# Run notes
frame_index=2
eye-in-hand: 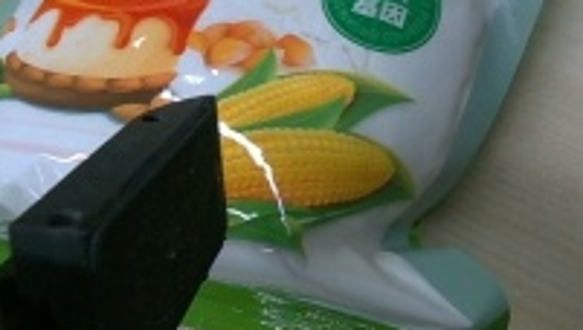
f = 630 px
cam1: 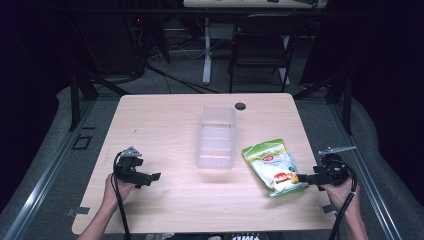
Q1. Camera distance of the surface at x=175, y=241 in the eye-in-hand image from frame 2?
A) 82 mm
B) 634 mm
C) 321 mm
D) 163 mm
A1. A) 82 mm

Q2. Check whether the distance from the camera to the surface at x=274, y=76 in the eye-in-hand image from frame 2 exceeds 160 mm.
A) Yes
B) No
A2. B) No

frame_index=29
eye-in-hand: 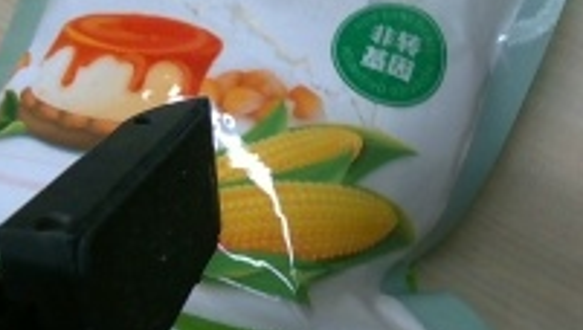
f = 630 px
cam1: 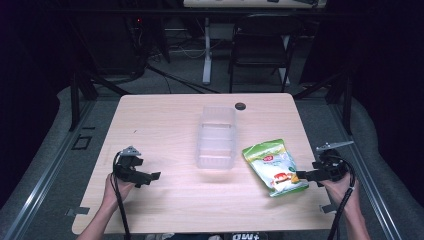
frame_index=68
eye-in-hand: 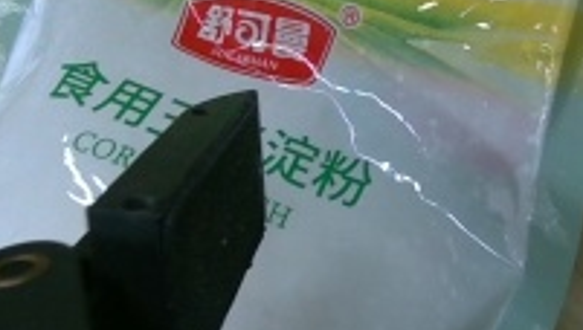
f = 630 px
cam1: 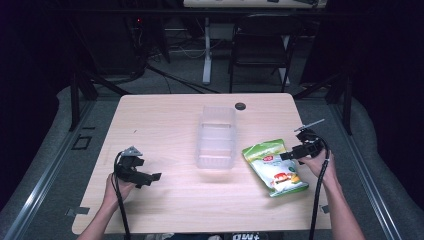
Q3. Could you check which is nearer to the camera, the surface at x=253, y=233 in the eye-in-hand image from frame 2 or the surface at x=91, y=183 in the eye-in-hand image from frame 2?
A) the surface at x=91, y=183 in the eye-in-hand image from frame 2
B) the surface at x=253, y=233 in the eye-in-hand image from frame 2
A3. A) the surface at x=91, y=183 in the eye-in-hand image from frame 2

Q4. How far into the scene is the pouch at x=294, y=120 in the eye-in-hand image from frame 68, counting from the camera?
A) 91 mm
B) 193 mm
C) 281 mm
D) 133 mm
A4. D) 133 mm

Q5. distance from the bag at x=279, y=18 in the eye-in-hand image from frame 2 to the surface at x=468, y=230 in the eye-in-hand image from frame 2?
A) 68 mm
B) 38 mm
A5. A) 68 mm

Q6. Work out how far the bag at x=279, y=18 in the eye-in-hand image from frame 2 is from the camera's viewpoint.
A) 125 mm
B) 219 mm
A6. A) 125 mm

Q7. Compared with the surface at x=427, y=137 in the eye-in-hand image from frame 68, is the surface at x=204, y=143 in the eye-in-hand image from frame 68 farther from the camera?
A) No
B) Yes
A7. A) No

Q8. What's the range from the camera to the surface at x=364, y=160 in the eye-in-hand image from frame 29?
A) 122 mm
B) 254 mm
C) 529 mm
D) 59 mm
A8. A) 122 mm

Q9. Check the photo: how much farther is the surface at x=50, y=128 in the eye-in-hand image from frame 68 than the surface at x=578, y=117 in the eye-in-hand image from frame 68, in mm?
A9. 24 mm

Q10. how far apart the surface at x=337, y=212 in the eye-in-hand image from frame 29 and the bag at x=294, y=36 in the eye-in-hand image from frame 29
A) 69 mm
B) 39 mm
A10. B) 39 mm

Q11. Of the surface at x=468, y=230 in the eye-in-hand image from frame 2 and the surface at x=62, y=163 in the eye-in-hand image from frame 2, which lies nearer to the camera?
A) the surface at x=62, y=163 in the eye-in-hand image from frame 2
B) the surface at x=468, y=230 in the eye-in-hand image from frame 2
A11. A) the surface at x=62, y=163 in the eye-in-hand image from frame 2

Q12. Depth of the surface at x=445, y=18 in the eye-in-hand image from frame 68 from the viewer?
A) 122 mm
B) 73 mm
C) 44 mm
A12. A) 122 mm

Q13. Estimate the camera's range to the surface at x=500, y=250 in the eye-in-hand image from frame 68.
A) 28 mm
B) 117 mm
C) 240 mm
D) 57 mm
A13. B) 117 mm

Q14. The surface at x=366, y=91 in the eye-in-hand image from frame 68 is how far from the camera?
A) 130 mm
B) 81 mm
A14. A) 130 mm

